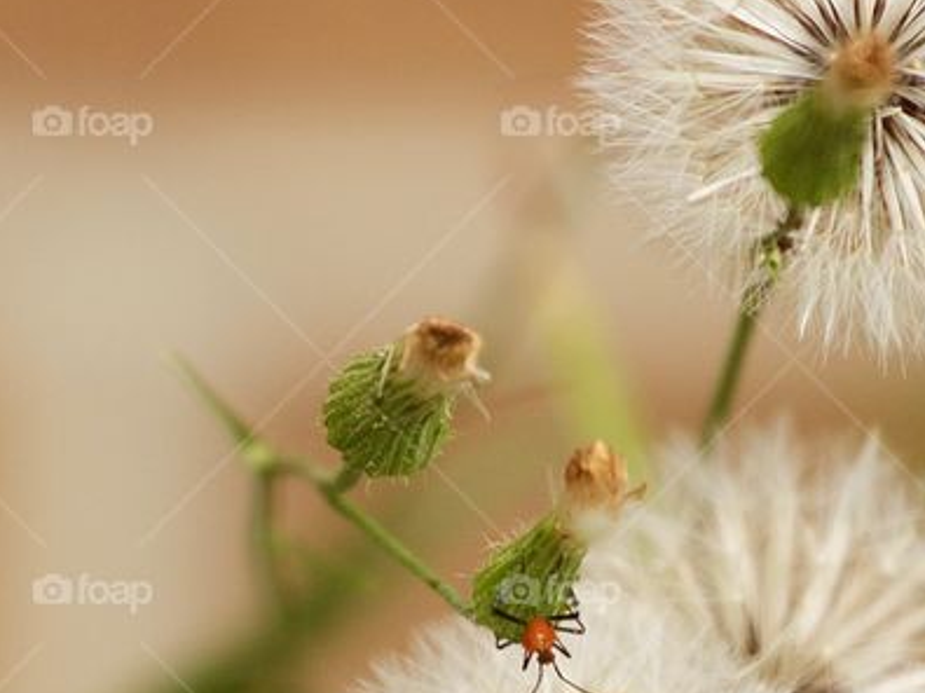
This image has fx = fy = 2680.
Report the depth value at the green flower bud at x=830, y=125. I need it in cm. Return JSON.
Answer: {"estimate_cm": 11.5}
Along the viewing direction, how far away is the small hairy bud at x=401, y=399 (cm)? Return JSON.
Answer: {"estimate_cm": 11.9}
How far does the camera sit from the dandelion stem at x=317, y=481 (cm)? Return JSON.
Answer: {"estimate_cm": 12.4}
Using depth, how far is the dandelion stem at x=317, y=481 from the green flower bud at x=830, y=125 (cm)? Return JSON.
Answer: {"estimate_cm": 2.8}
